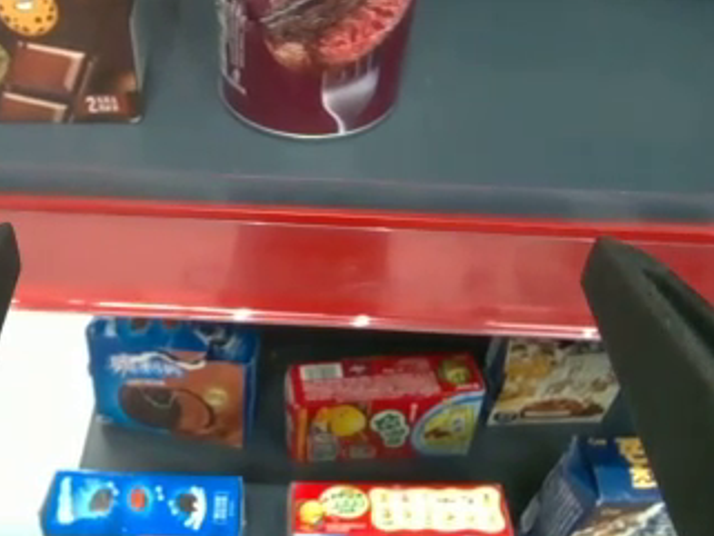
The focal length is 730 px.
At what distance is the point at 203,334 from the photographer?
0.549 meters

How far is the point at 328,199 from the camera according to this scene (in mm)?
275

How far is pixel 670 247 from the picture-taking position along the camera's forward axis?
28.2cm

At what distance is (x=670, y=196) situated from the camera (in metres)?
0.287

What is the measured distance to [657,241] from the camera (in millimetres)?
282

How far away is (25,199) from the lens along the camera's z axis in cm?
25.8

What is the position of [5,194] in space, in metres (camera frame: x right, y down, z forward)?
(-0.135, -0.029, 0.263)

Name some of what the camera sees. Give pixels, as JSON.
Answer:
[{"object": "shelf", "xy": [532, 139]}]

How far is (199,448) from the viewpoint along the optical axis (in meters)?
0.603

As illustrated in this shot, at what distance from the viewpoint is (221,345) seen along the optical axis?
55.3 cm
